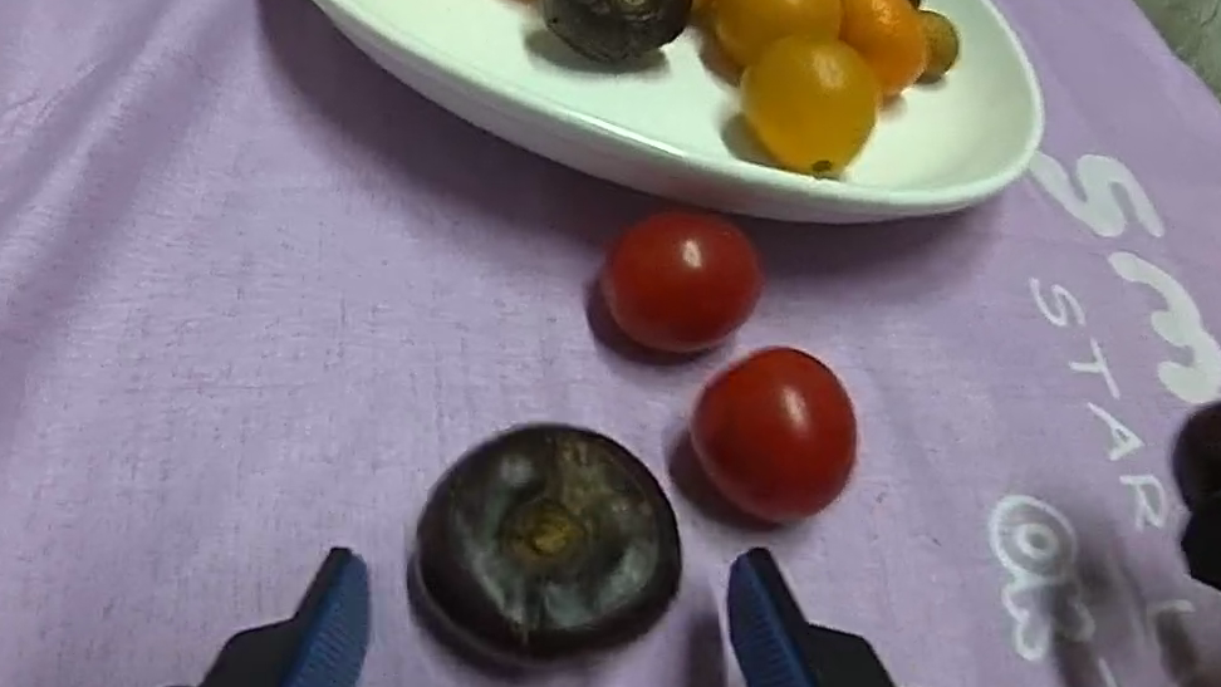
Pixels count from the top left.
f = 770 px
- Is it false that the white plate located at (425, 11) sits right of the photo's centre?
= yes
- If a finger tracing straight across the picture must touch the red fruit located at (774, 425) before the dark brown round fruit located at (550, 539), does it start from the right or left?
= right
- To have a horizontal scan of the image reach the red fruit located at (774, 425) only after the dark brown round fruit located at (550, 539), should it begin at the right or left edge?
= left
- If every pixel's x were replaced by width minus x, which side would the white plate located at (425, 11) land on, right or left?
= right
